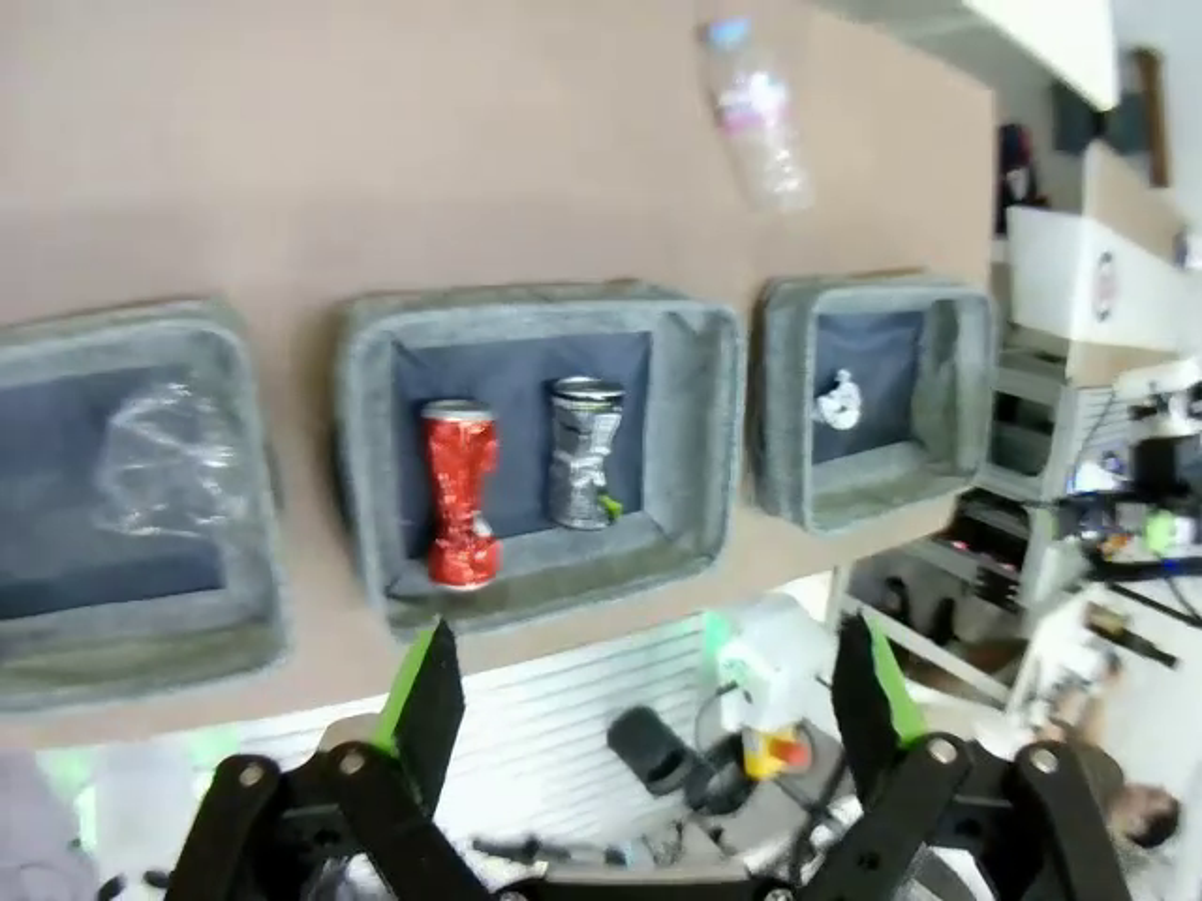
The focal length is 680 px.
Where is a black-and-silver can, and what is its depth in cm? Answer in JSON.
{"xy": [586, 404], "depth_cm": 47.6}
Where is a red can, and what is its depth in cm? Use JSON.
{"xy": [461, 430], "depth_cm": 43.4}
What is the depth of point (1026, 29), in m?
0.705
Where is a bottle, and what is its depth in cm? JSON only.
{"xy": [754, 98], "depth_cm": 47.5}
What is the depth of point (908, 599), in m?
2.519
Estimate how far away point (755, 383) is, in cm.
60.6
